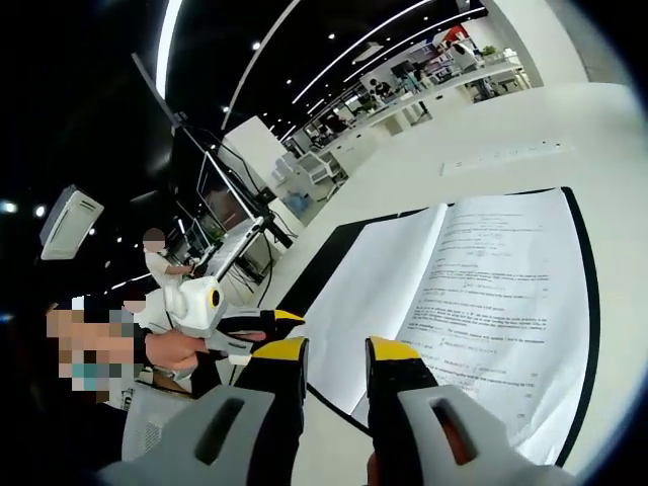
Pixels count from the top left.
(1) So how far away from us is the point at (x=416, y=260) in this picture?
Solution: About 0.251 meters.
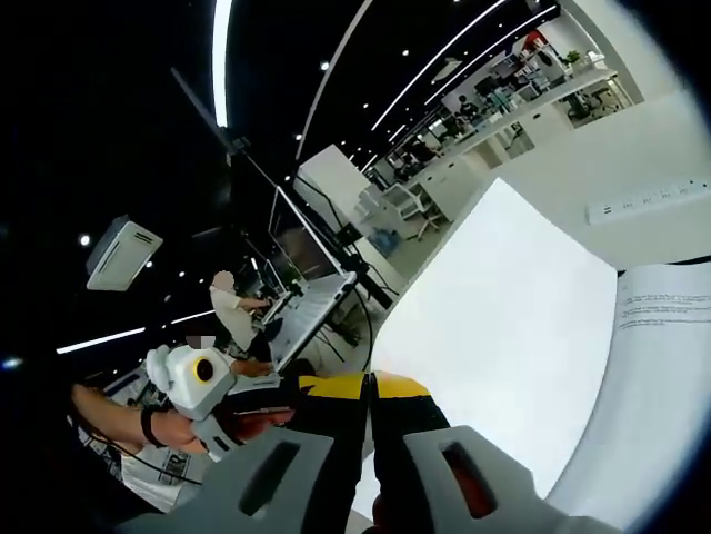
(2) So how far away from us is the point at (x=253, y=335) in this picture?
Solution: About 2.031 meters.
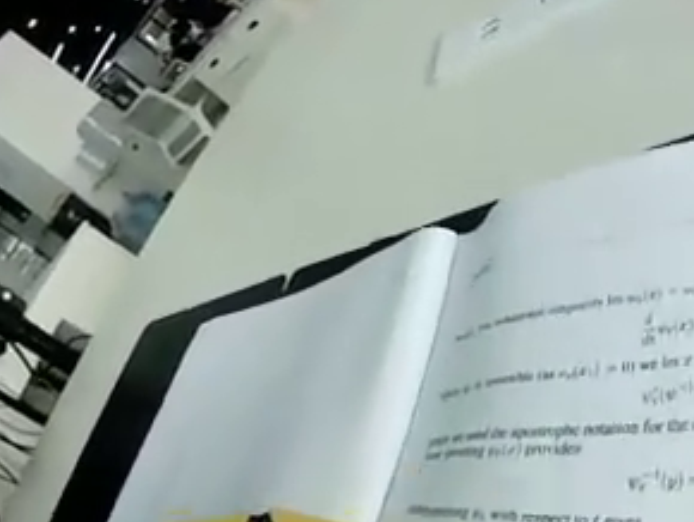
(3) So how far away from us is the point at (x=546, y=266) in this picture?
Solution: About 0.118 meters.
